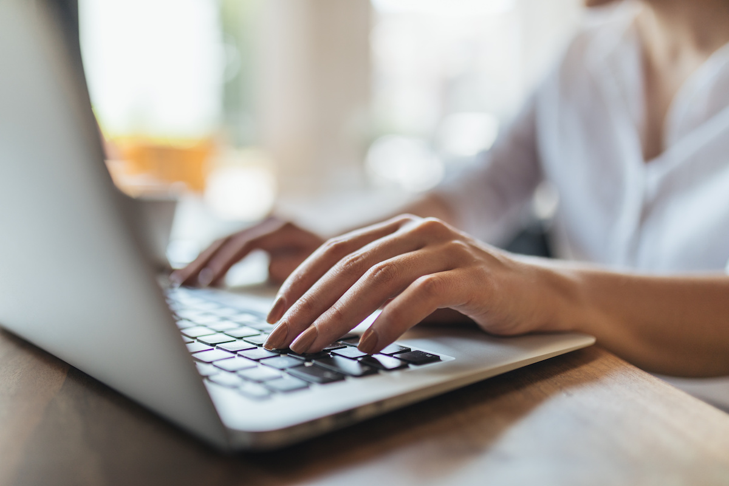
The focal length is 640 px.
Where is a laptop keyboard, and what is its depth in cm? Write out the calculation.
Pixel: (272, 369)
Opposite edges: (182, 335), (438, 361)
Apparent size = sqrt((438 - 182)^2 + (361 - 335)^2) = 257 px
True size ≈ 13.0 cm
Depth = focal length * true size / apparent size = 640 * 13.0 / 257 = 32.4 cm
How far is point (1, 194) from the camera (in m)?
0.29
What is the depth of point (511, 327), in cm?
38.6
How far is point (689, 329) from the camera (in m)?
0.43
